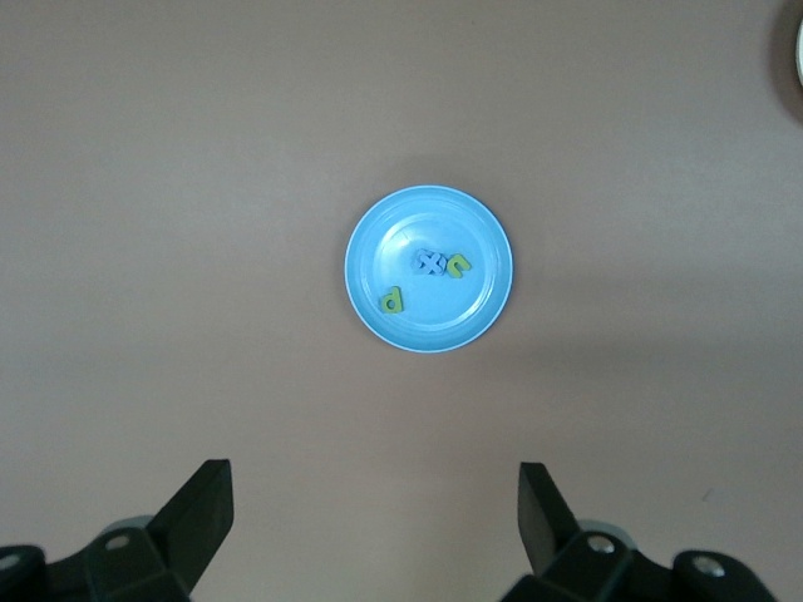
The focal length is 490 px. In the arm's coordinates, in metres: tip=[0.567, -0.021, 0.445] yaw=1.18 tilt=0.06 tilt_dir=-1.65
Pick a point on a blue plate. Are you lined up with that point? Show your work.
Blue plate: at (428, 253)
Where the gripper would land: (418, 317)
Error right in the picture ≈ 0.013 m
Error up in the picture ≈ 0.079 m
Picture right, in the arm's axes = (cos(yaw), sin(yaw)) = (cos(1.18), sin(1.18)) = (0.381, 0.925)
Picture up, in the arm's axes = (-sin(yaw), cos(yaw)) = (-0.925, 0.381)
Move = error right · picture right + error up · picture up = 0.013 · (0.381, 0.925) + 0.079 · (-0.925, 0.381) = (-0.068, 0.042) m
Goal = tip + move = (0.567, -0.021) + (-0.068, 0.042) = (0.499, 0.021) m
Length of the move = √((-0.068)² + 0.042²) = 0.080 m
Lined up (within 0.02 m)? 0.080 ≥ 0.02, so no
